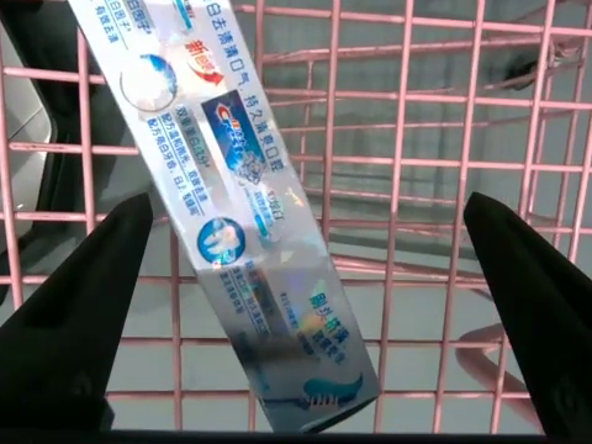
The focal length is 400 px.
the spot at x=458, y=382 depth (from camera)	84.8 cm.
more distant: the spot at x=384, y=139 or the spot at x=41, y=131	The spot at x=384, y=139.
camera depth of the spot at x=410, y=241	78.9 cm.
